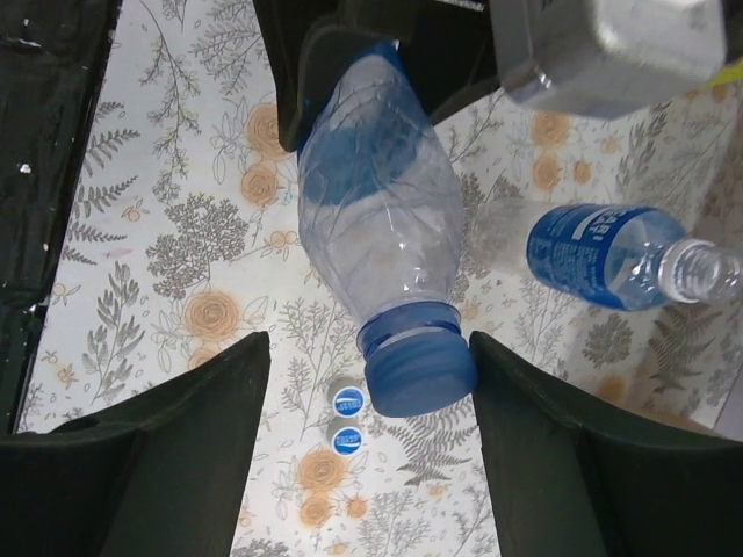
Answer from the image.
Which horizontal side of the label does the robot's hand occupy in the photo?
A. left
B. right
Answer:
A. left
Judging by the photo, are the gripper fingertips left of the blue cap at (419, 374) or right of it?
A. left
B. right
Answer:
A. left
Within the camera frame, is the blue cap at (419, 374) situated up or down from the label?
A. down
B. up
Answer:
A. down
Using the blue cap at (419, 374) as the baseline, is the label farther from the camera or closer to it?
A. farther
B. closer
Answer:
A. farther
